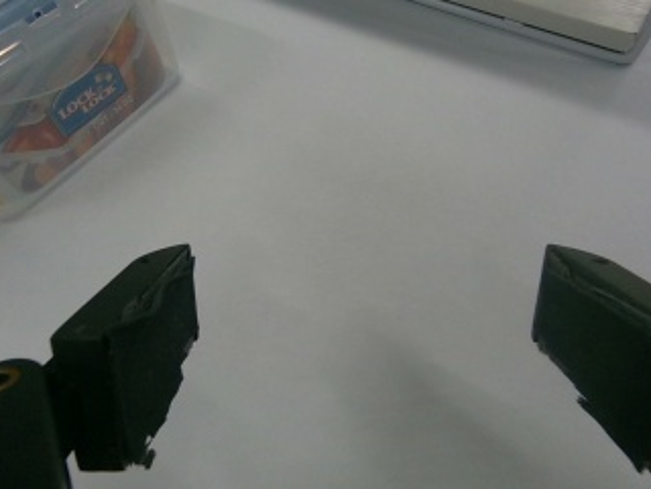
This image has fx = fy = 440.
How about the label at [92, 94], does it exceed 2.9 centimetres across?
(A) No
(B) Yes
A
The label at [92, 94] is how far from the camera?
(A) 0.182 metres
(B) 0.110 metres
A
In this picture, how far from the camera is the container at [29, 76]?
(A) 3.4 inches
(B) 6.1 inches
B
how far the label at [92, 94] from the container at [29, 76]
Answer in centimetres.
2.9 centimetres.
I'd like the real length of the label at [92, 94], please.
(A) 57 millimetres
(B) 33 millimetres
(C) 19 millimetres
B
